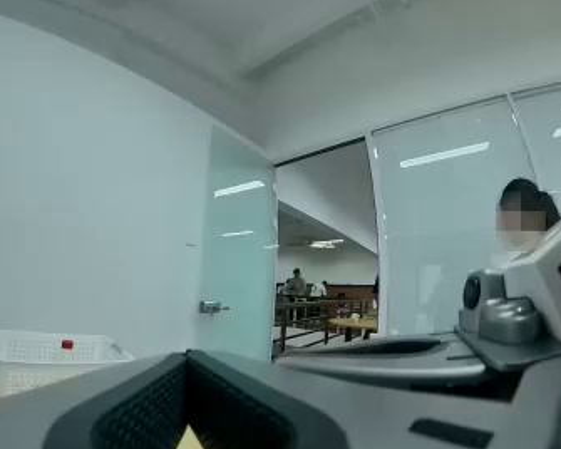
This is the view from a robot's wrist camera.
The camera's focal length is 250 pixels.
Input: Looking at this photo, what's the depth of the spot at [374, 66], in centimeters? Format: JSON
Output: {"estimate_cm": 216.5}
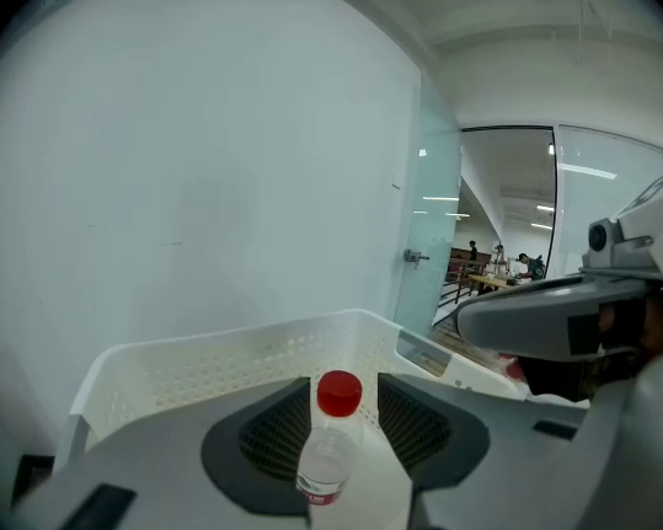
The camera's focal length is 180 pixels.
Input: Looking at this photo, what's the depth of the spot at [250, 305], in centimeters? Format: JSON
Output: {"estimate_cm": 67.2}
